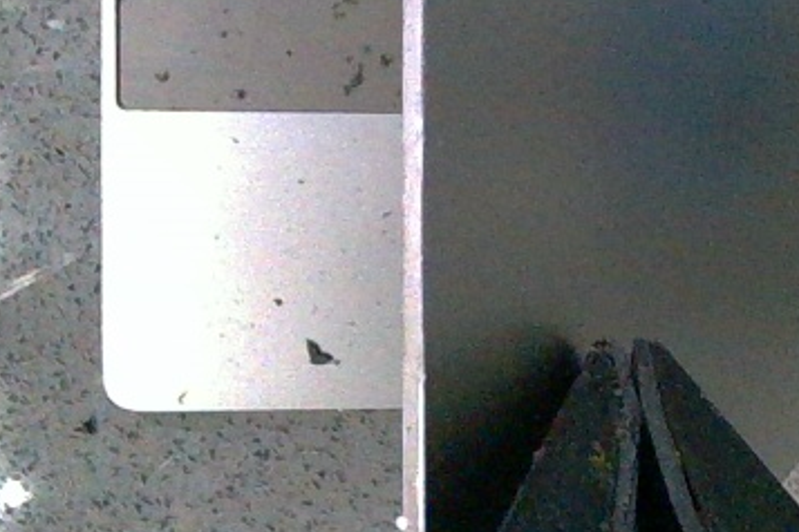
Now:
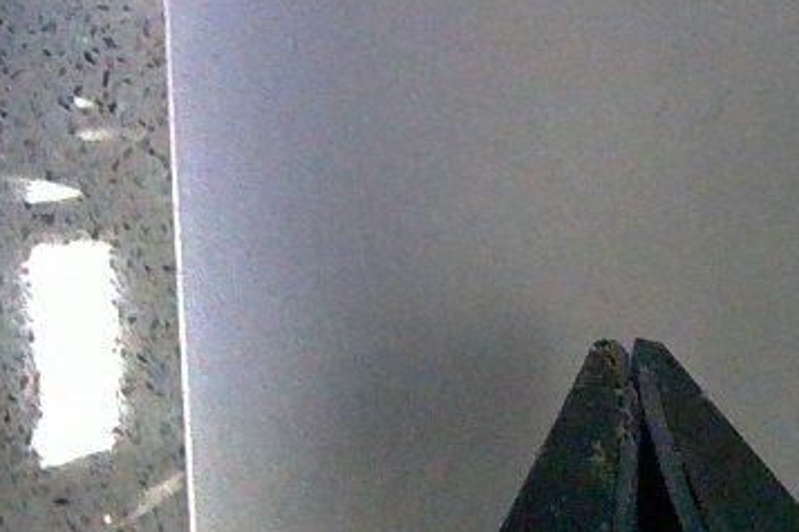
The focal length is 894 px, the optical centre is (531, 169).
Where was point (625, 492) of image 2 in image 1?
on the gripper
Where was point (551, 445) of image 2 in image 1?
on the gripper
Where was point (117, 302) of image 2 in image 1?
out of view
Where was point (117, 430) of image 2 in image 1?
out of view
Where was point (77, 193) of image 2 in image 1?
out of view
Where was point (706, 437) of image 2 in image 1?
on the gripper
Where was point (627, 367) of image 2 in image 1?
on the gripper
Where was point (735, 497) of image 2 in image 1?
on the gripper
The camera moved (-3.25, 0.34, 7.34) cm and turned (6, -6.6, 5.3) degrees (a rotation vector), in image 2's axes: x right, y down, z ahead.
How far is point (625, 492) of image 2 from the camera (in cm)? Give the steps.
Same point in image 1: it moves with the camera, so can't triangulate
Depth ≈ 7.4 cm
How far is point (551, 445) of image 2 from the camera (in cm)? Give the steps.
Same point in image 1: it moves with the camera, so can't triangulate
Depth ≈ 7.9 cm
